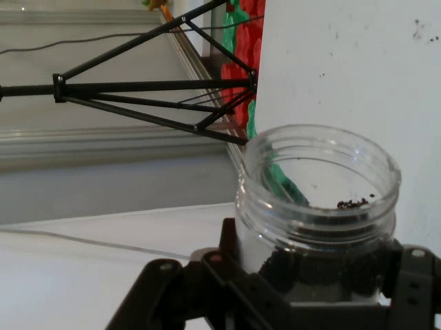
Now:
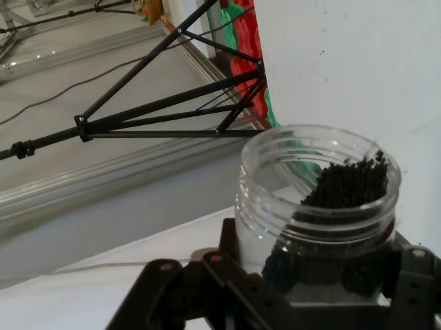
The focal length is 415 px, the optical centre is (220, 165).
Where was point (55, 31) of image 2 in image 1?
out of view
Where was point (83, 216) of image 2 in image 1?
[33, 178]
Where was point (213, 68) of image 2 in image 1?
[201, 68]
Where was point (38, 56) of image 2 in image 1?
[23, 9]
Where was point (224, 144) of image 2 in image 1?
[197, 143]
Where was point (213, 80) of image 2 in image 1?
[200, 79]
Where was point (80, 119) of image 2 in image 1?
[59, 78]
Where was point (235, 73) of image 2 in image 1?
[224, 77]
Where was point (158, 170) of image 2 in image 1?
[124, 152]
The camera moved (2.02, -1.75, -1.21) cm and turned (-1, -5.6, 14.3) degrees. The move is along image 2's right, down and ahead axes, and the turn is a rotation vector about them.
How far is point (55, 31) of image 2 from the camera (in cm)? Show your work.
Match in image 1: out of view, so can't triangulate
Estimated depth: about 367.4 cm
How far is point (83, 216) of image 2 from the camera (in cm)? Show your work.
Match in image 1: (33, 178)
Lens distortion: small
Corrected for the turn = (33, 178) rotated by (1, 5.6, -14.3) degrees = (87, 210)
Shift in y = 210 - 216 = -6 px, too small to triangulate
Estimated depth: about 111.8 cm
